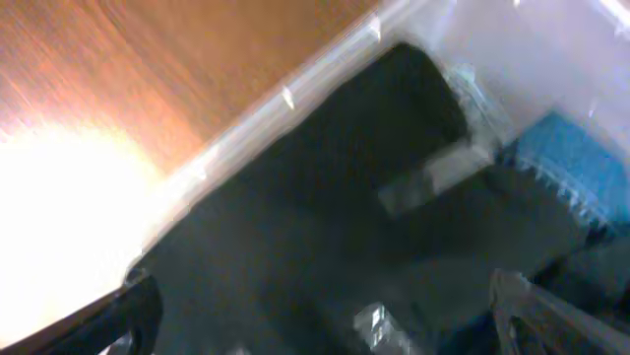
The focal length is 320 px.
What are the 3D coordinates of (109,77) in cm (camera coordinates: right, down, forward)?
(-19.0, -9.3, 29.8)

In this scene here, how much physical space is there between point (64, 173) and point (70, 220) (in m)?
0.044

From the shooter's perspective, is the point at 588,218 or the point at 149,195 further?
the point at 149,195

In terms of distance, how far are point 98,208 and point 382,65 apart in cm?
27.2

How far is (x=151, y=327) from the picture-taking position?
0.274ft

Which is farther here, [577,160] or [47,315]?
[47,315]

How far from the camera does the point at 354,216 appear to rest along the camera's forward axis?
0.451ft

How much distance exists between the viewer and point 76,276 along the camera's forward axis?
27.7cm

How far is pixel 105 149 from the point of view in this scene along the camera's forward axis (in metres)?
0.289

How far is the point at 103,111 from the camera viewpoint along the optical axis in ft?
0.964

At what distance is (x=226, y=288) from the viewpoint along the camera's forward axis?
143 millimetres

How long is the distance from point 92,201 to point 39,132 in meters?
0.086

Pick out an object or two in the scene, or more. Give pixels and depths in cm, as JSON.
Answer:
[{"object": "black mass", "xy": [325, 227], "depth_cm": 13.8}, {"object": "bench", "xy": [69, 198], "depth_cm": 28.6}]

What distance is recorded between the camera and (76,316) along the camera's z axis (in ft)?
0.220

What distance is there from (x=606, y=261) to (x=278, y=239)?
0.150 m

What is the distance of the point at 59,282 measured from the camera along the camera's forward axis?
278 millimetres

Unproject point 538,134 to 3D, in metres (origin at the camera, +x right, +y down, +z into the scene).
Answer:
(0.124, -0.023, 0.174)

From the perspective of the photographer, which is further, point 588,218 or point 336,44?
point 336,44
